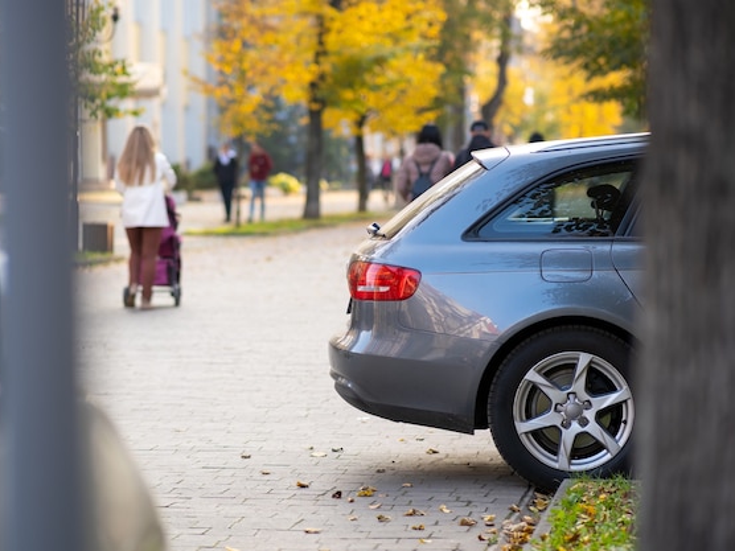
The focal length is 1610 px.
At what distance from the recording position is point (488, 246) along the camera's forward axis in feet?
23.8

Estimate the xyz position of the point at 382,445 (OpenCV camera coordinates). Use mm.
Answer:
(82, 915, 8618)

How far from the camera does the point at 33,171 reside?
257cm

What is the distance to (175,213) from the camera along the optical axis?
1615 centimetres

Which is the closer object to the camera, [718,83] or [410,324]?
[718,83]

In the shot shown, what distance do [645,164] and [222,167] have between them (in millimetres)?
34096

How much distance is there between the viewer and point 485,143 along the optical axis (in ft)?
58.7

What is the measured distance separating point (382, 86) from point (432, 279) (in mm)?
32603

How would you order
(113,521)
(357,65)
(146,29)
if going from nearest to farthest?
(113,521), (357,65), (146,29)

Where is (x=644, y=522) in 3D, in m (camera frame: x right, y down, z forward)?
(0.53, 0.48, 3.11)

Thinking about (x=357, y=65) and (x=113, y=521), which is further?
(x=357, y=65)

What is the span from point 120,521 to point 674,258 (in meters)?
1.45

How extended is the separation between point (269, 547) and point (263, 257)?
1861cm

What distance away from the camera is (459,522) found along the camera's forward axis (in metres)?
6.73

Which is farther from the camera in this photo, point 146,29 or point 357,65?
point 146,29

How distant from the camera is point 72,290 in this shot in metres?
2.61

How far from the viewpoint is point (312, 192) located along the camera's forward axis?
39.0 meters

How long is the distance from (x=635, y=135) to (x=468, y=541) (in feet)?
7.48

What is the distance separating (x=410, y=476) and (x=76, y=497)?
17.2ft

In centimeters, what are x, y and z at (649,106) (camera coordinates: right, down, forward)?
(55, -33, 316)

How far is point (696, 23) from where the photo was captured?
300 centimetres

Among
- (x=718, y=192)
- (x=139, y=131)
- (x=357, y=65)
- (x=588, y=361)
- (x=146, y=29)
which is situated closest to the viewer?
(x=718, y=192)

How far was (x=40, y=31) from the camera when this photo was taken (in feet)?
8.56
